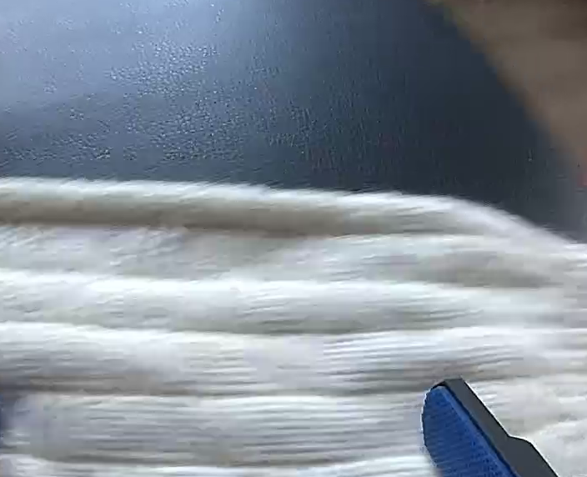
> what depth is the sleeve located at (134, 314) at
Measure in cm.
11
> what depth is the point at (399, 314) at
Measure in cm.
12
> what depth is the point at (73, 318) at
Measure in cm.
11
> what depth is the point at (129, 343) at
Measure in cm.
11
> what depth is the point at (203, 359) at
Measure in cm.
11
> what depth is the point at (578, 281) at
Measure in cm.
14
